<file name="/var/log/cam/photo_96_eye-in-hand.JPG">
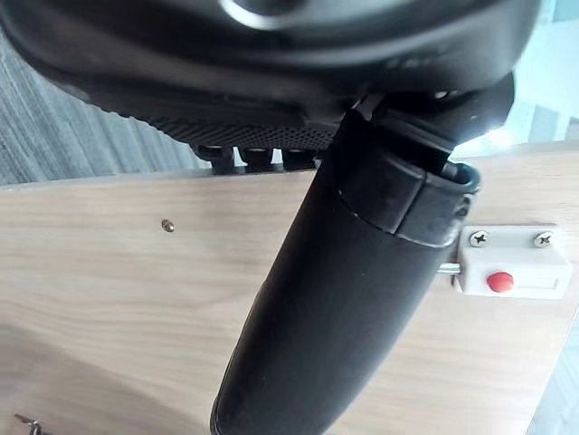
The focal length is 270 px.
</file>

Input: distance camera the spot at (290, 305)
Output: Its depth is about 6.0cm.
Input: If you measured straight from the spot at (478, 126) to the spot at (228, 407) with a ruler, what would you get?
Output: About 9.7cm apart.
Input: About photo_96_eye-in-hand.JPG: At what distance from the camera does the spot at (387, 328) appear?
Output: It's about 6.2cm away.
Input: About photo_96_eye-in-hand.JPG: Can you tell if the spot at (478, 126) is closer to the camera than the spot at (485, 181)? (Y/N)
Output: Y.
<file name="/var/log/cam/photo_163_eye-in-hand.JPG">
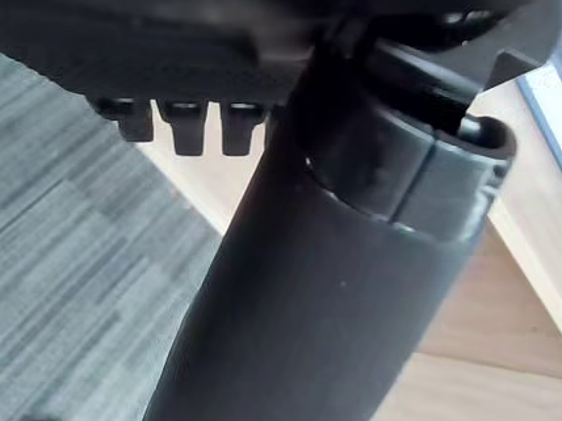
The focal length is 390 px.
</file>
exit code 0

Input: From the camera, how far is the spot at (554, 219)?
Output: The spot at (554, 219) sits about 40.0cm away.
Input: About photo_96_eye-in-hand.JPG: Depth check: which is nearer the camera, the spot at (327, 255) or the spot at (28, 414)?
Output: It looks like the spot at (327, 255) is nearer.
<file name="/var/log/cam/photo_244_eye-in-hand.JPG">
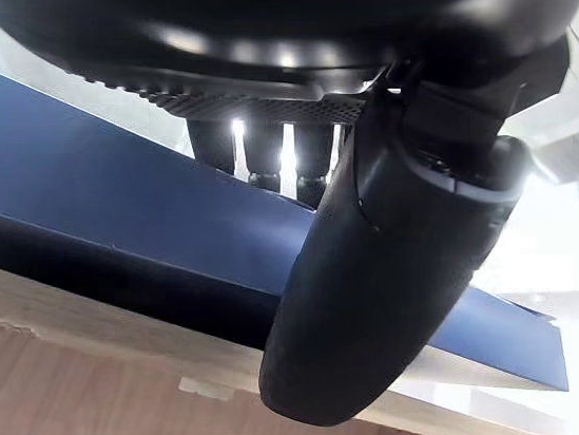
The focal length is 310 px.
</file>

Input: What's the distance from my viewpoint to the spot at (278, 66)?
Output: That's 5.1cm.
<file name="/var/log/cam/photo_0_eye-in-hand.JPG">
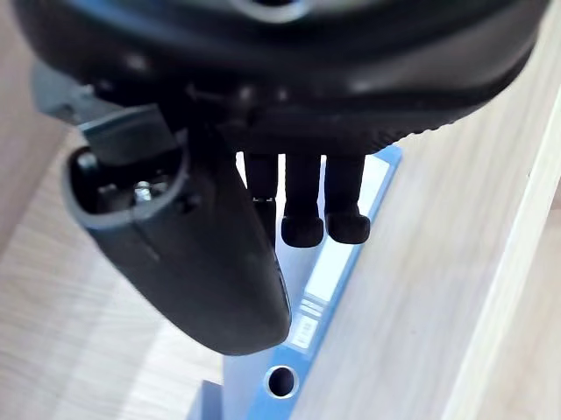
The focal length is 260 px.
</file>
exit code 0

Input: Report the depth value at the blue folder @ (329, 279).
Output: Maybe 19.1cm.
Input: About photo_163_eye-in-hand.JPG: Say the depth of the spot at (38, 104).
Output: I'd say 54.6cm.
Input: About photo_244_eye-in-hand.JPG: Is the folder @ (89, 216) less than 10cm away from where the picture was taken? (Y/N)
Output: Y.
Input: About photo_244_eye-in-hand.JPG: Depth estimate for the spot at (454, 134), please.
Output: I'd say 4.8cm.
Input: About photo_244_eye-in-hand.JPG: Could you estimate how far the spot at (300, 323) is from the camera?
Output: Depth: 6.3cm.
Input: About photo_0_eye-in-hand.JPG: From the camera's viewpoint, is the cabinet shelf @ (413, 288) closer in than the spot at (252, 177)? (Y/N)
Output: N.
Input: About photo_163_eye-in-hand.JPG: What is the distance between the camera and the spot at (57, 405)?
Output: Looks like 51.4cm.
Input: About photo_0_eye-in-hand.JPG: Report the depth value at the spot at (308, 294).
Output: The camera is 18.9cm from the spot at (308, 294).
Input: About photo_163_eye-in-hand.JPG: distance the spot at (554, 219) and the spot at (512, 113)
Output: approx 11.2cm
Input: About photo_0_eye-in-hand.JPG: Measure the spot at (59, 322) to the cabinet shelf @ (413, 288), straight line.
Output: Just about 49.3cm.
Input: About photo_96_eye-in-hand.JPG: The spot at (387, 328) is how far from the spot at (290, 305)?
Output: Best guess: 2.3cm.
